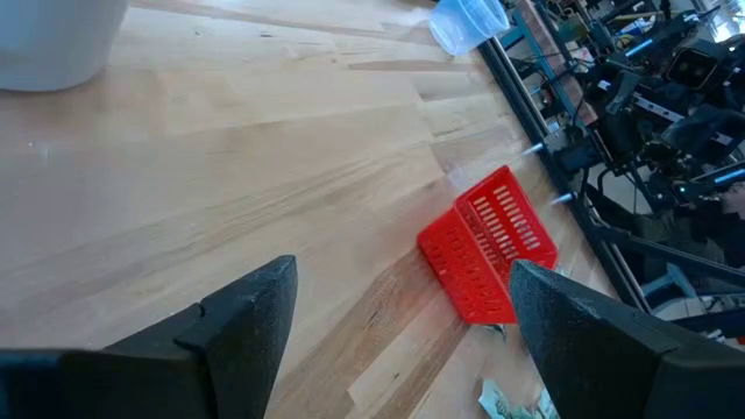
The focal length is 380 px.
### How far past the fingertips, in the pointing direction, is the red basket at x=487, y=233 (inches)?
11.4

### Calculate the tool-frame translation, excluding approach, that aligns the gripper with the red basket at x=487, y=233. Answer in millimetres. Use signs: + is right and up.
[+112, -108]

